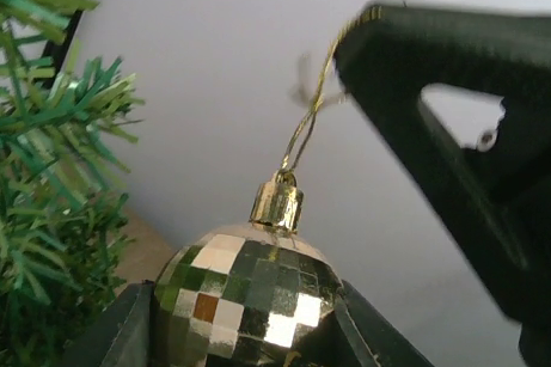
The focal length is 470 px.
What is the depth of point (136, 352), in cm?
6.5
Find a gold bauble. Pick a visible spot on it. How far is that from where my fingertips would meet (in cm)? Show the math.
Where the fingertips would meet: pixel (239, 309), depth ≈ 9.5 cm
Gold bauble: pixel (244, 301), depth ≈ 7.7 cm
Ahead = object depth - fingertip depth = 7.7 - 9.5 = -1.8 cm
Right of the fingertips ≈ 0.1 cm
Down from the fingertips ≈ -0.8 cm
Straight-line distance = √(ahead² + right² + down²) = √((-1.8)² + 0.1² + (-0.8)²) = 2.0 cm
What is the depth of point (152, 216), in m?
0.81
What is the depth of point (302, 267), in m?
0.08
